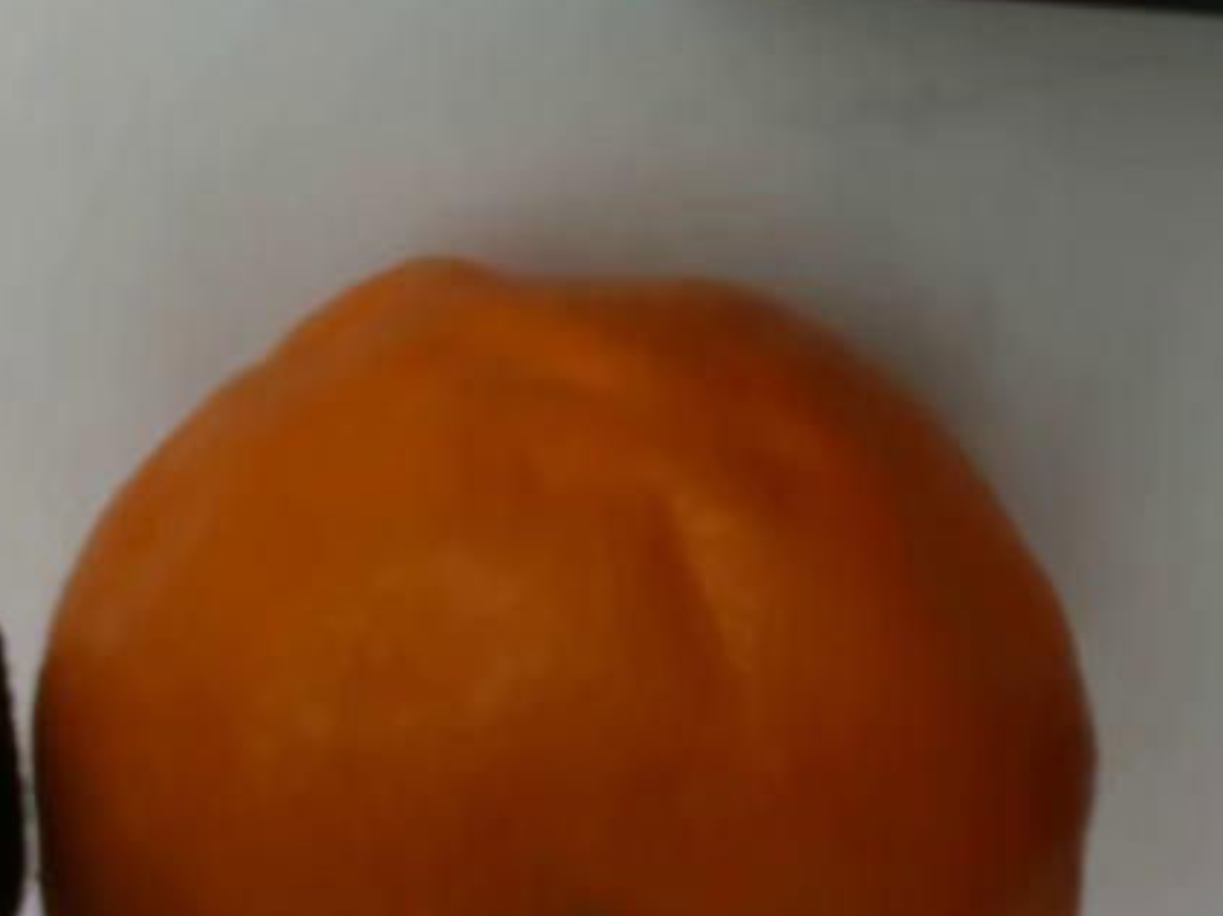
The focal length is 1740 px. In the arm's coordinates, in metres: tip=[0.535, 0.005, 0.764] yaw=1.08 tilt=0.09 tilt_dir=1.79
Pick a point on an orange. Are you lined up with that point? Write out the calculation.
Orange: at (565, 616)
Spot straight below the gripper: (657, 702)
Gap right in the image ~ -0.007 m
Gap up in the image ~ 0.012 m
Image right, in the arm's axes = (cos(yaw), sin(yaw)) = (cos(1.08), sin(1.08)) = (0.471, 0.882)
Image up, in the arm's axes = (-sin(yaw), cos(yaw)) = (-0.882, 0.471)
Move = gap right * image right + gap up * image up = -0.007 * (0.471, 0.882) + 0.012 * (-0.882, 0.471) = (-0.014, -0.001) m
New position = tip + move = (0.535, 0.005) + (-0.014, -0.001) = (0.521, 0.004) m
Distance to move = sqrt((-0.014)**2 + (-0.001)**2) = 0.014 m
Lined up (within 0.02 m)? 0.014 < 0.02, so yes
